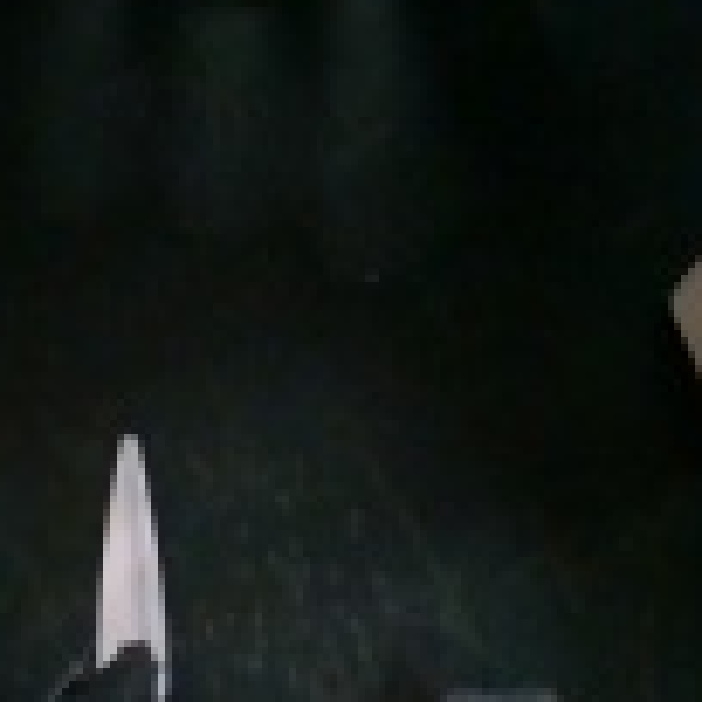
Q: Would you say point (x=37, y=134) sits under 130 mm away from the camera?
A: no
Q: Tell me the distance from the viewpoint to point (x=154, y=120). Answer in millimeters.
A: 229 mm from the camera.
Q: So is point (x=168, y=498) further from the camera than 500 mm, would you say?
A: no
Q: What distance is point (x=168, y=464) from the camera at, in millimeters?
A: 208 mm.
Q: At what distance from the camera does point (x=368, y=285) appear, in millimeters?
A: Depth: 223 mm.
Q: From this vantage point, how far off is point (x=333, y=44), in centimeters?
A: Point (x=333, y=44) sits about 23.7 cm away.
